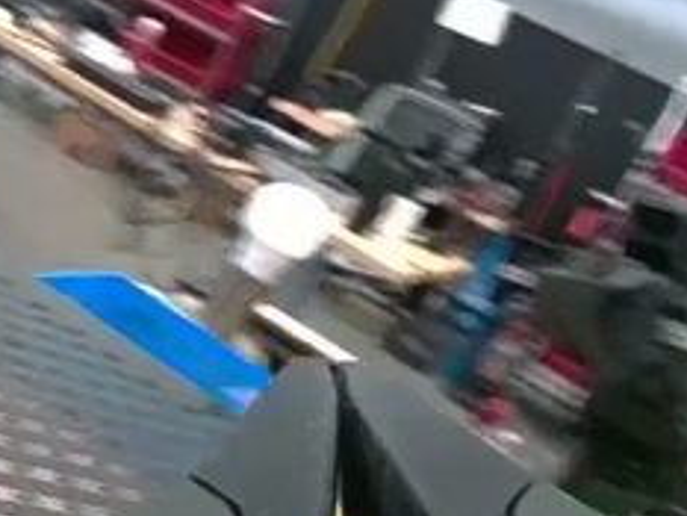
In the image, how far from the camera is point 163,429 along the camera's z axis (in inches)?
10.83

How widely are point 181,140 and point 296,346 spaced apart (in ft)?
4.387

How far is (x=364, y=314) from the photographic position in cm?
368.6

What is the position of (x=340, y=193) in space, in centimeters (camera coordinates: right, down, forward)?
(-1.2, -15.3, 226.6)

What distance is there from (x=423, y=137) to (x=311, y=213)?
2381 mm

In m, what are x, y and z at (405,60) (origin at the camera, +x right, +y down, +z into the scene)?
(0.298, -0.984, 4.797)

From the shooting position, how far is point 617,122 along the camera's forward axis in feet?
14.892

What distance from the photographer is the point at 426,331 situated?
8.070ft

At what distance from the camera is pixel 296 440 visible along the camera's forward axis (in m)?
0.084

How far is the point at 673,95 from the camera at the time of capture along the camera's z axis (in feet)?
14.881

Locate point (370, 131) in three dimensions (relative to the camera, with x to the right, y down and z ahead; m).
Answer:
(0.078, -0.404, 3.066)

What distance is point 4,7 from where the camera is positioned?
8.239ft

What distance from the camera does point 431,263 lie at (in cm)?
224.8

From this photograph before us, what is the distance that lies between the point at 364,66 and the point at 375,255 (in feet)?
9.756

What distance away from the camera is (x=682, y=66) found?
468.0 cm

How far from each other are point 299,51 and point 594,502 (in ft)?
14.106

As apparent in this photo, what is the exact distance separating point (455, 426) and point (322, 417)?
0.48 inches

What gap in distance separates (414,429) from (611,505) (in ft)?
2.269
